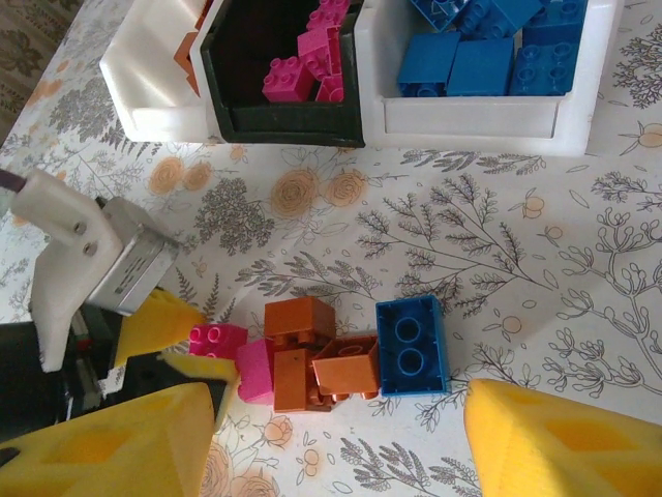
[request] Suppose the photo is turned upside down. Does the blue lego near (424, 75) end up nearer the bottom than the blue brick near (410, 325)?
[reply] yes
[request] If detections are sorted by top-left-origin y in ascending order, which comes first, the small orange-brown plastic brick near (345, 367) or the blue lego near (424, 75)?
[reply] the blue lego
